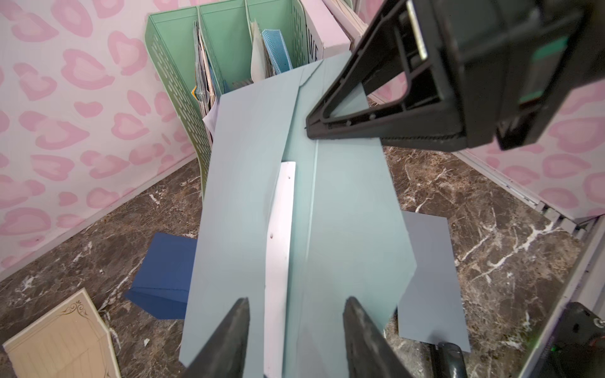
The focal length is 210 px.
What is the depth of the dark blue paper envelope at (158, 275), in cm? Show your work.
True span ~ 14.8 cm
Opposite edges: (152, 315), (166, 234)
Span in the image = sqrt((166 - 152)**2 + (315 - 234)**2) = 82 px
Depth = focal length * true span / span in the image = 210 * 14.8 / 82 = 37.9 cm
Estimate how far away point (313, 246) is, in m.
0.125
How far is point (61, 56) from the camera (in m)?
0.319
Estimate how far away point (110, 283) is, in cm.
41.3
